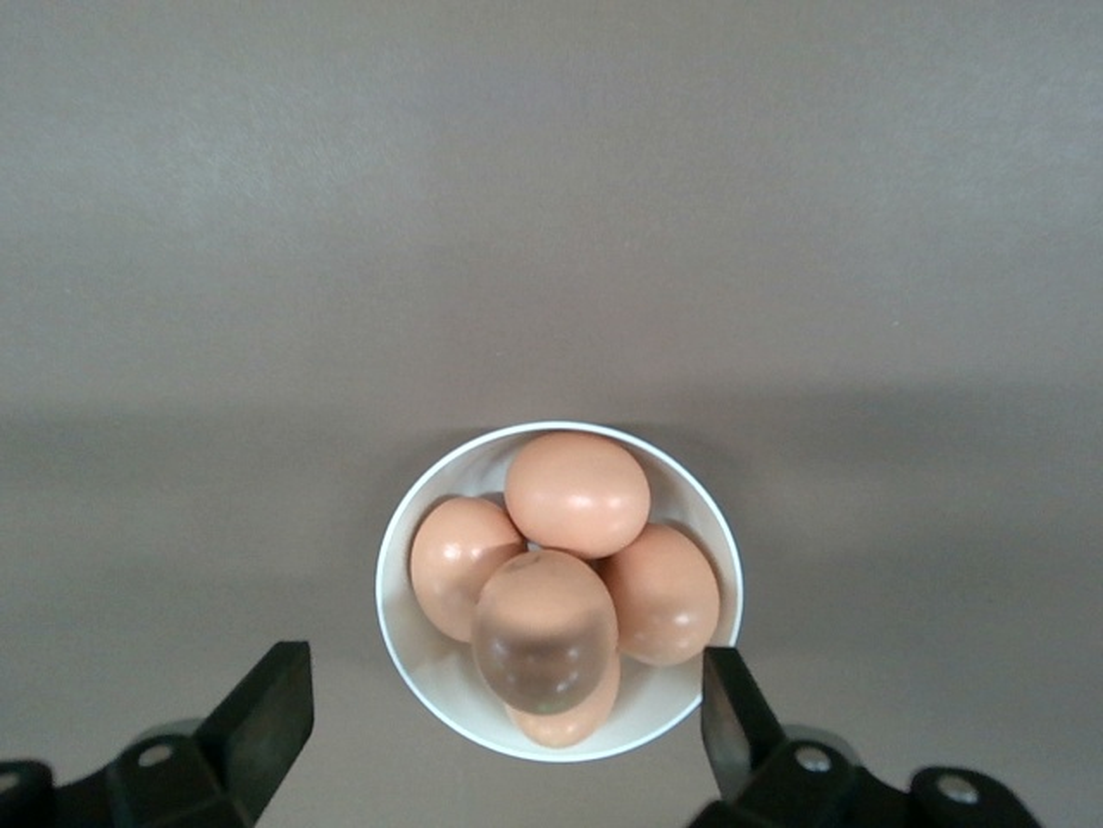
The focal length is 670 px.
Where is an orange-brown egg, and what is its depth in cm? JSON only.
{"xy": [576, 487], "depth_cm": 20.0}
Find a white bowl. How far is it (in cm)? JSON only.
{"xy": [438, 668], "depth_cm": 22.9}
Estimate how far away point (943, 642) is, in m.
0.26
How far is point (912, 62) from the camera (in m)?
0.22
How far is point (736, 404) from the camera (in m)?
0.24
